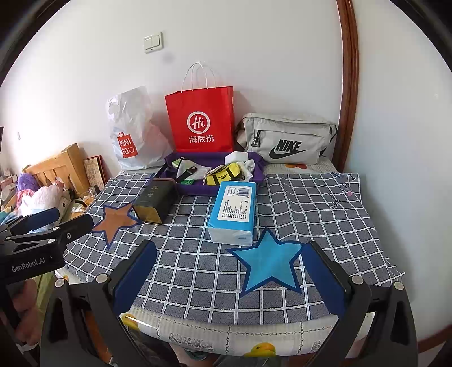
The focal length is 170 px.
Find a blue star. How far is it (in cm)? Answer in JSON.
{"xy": [269, 260], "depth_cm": 32.2}
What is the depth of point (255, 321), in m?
0.229
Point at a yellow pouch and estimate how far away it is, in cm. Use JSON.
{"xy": [229, 172], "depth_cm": 52.1}
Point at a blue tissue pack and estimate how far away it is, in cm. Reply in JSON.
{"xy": [231, 222], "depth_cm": 34.2}
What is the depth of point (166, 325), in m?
0.224
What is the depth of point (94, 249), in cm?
34.4
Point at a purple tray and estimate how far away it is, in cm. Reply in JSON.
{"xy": [209, 159], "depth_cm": 64.5}
